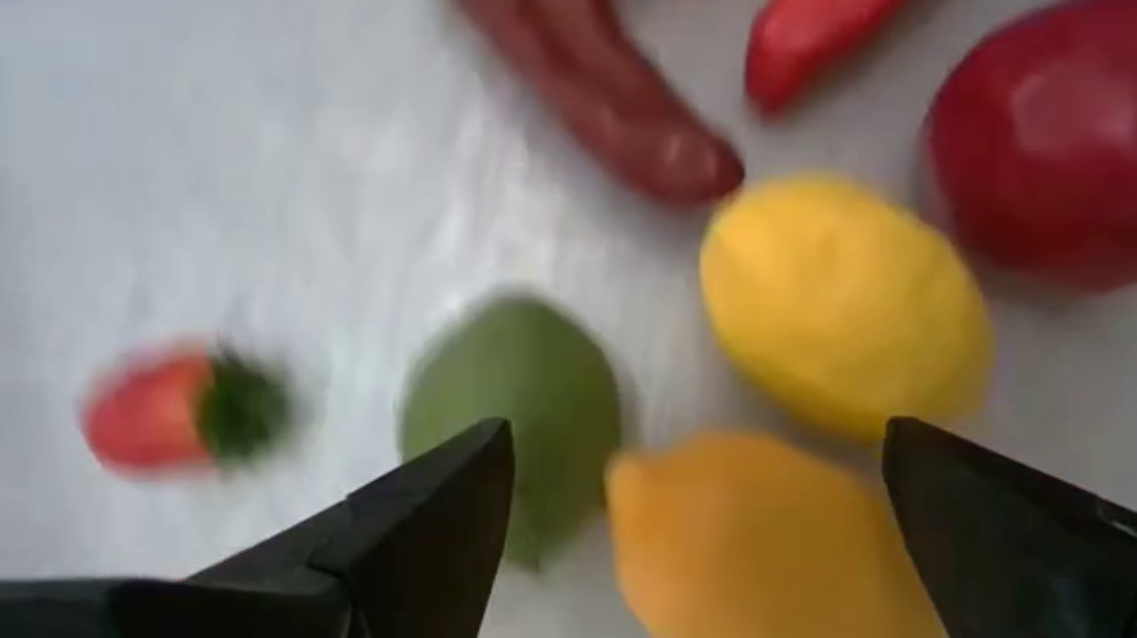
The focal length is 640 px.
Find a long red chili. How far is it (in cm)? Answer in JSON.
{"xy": [543, 16], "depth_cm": 15.7}
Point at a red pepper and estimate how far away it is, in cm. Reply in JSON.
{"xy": [825, 12], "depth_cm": 16.3}
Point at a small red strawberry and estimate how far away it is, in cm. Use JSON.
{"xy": [191, 409], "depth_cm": 14.2}
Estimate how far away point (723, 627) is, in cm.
12.2
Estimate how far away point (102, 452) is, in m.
0.142
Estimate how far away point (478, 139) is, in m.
0.184
